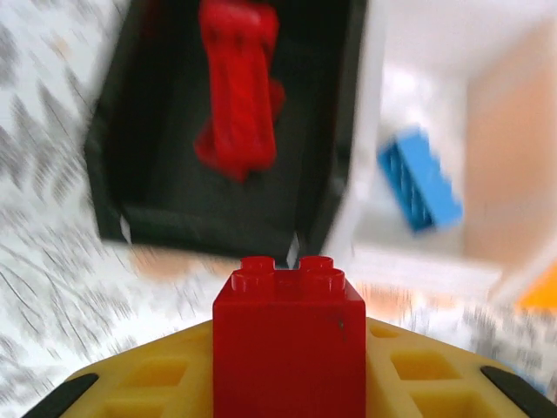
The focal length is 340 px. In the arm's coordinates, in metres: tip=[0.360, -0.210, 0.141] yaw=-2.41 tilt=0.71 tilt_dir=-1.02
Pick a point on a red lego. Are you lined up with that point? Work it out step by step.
Red lego: at (289, 314)
Where the gripper would land, going straight down: (288, 333)
Offset right in the image ≈ -0.004 m
Offset up in the image ≈ 0.006 m
Image right, in the arm's axes = (cos(yaw), sin(yaw)) = (cos(-2.41), sin(-2.41)) = (-0.744, -0.668)
Image up, in the arm's axes = (-sin(yaw), cos(yaw)) = (0.668, -0.744)
Move = offset right × image right + offset up × image up = -0.004 × (-0.744, -0.668) + 0.006 × (0.668, -0.744) = (0.007, -0.002) m
New position = tip + move = (0.360, -0.210) + (0.007, -0.002) = (0.367, -0.212) m
Distance to move = √(0.007² + (-0.002)²) = 0.007 m
Lined up (within 0.02 m)? 0.007 < 0.02, so yes
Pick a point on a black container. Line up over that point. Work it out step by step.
Black container: at (175, 186)
Where the gripper would land, going straight down: (288, 333)
Offset right in the image ≈ -0.054 m
Offset up in the image ≈ 0.079 m
Image right, in the arm's axes = (cos(yaw), sin(yaw)) = (cos(-2.41), sin(-2.41)) = (-0.744, -0.668)
Image up, in the arm's axes = (-sin(yaw), cos(yaw)) = (0.668, -0.744)
Move = offset right × image right + offset up × image up = -0.054 × (-0.744, -0.668) + 0.079 × (0.668, -0.744) = (0.093, -0.023) m
New position = tip + move = (0.360, -0.210) + (0.093, -0.023) = (0.453, -0.233) m
Distance to move = √(0.093² + (-0.023)²) = 0.096 m
Lined up before the move (within 0.02 m)? 0.096 ≥ 0.02, so no
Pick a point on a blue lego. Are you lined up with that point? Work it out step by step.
Blue lego: at (419, 178)
Where the gripper would land, going straight down: (288, 333)
Offset right in the image ≈ 0.098 m
Offset up in the image ≈ 0.079 m
Image right, in the arm's axes = (cos(yaw), sin(yaw)) = (cos(-2.41), sin(-2.41)) = (-0.744, -0.668)
Image up, in the arm's axes = (-sin(yaw), cos(yaw)) = (0.668, -0.744)
Move = offset right × image right + offset up × image up = 0.098 × (-0.744, -0.668) + 0.079 × (0.668, -0.744) = (-0.020, -0.124) m
New position = tip + move = (0.360, -0.210) + (-0.020, -0.124) = (0.340, -0.334) m
Distance to move = √((-0.020)² + (-0.124)²) = 0.126 m
Lined up (within 0.02 m)? 0.126 ≥ 0.02, so no
